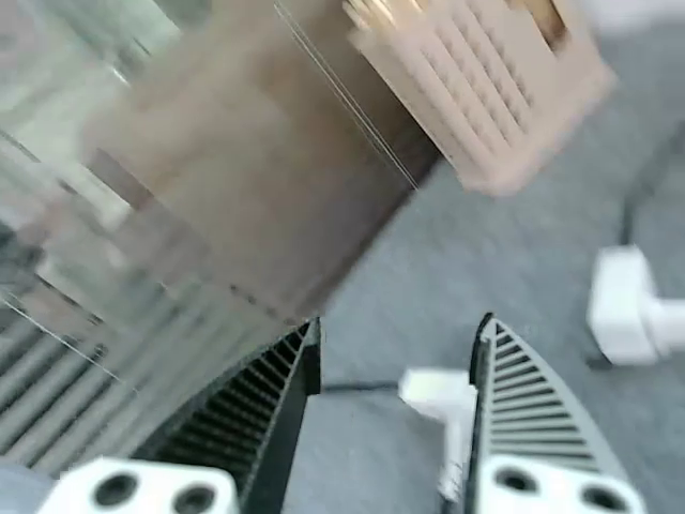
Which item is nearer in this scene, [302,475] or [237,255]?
[302,475]

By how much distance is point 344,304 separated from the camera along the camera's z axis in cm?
41.8

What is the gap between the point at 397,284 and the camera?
38.7cm

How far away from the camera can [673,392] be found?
0.671 ft

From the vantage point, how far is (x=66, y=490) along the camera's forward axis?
7.0 centimetres

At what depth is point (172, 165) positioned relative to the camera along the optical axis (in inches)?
21.20

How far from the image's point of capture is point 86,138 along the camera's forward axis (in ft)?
1.636

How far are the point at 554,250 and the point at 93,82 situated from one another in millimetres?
462

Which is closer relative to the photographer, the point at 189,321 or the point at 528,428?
the point at 528,428

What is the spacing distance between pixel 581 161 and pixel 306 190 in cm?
34.2

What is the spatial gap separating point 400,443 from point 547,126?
0.258 m

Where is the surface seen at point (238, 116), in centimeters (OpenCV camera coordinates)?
(-12.0, -16.3, 55.7)

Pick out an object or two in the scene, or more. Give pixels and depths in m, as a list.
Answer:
- blurry beige slatted box [481,87]: 0.339 m
- white plug [435,391]: 0.249 m
- white socket block [624,305]: 0.210 m

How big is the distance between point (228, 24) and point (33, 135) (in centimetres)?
23.1

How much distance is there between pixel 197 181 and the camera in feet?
1.815

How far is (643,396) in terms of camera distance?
212 mm

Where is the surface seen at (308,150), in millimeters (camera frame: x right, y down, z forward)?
(-41, -134, 602)

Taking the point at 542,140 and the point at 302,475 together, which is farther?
the point at 542,140
